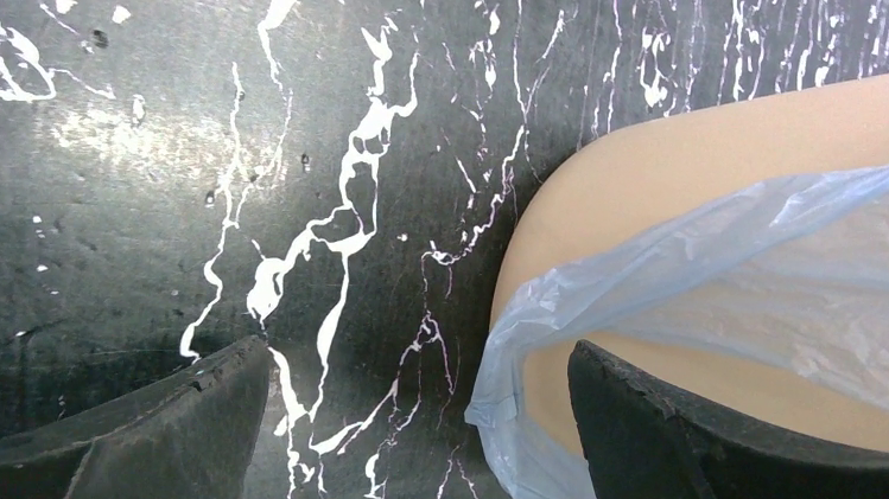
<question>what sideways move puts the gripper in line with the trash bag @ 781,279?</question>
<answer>right 8.6cm</answer>
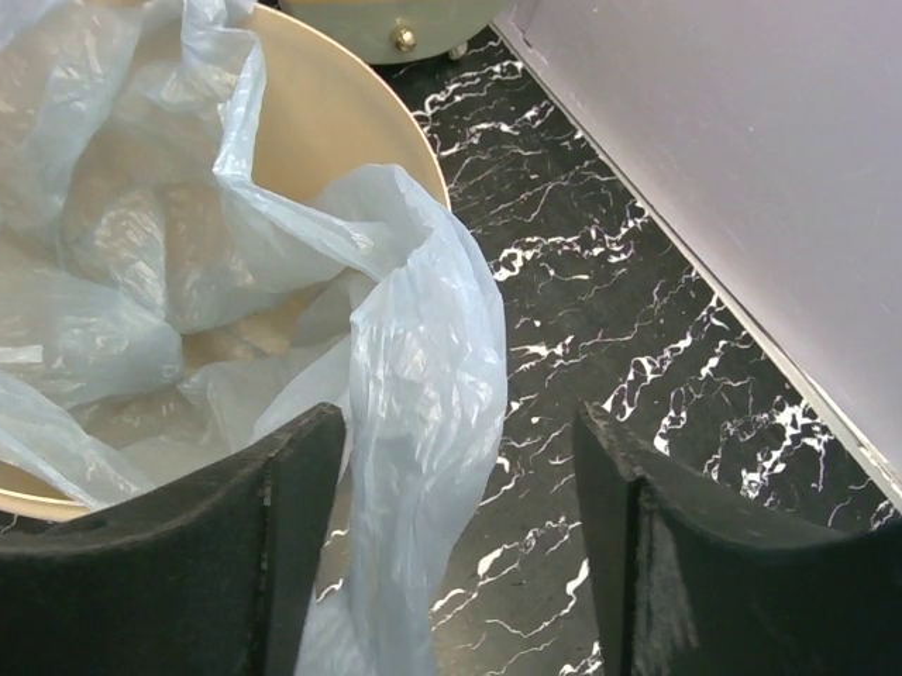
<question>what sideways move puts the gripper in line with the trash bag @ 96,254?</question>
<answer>left 20.5cm</answer>
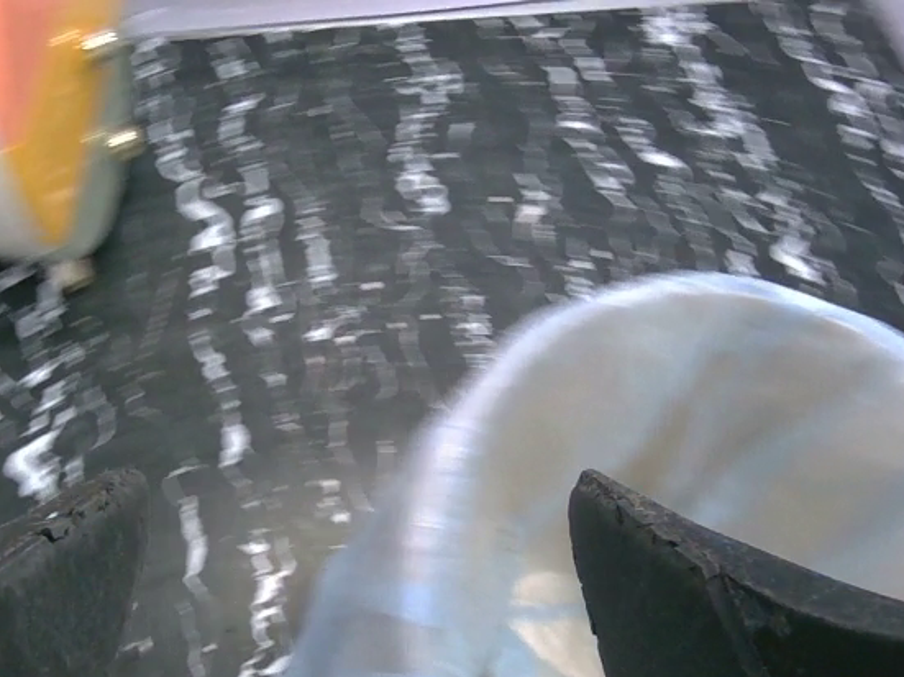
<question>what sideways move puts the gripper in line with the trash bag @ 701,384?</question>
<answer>right 14.1cm</answer>
